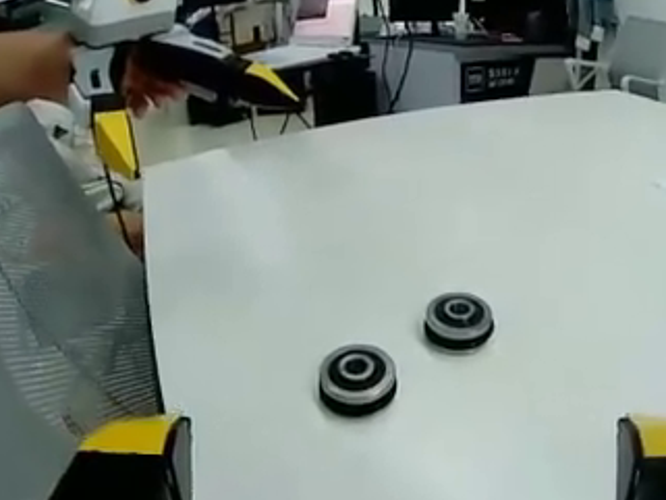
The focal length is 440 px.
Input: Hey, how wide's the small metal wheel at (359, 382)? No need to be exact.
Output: 4 cm
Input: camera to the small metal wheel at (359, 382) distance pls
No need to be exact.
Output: 22 cm
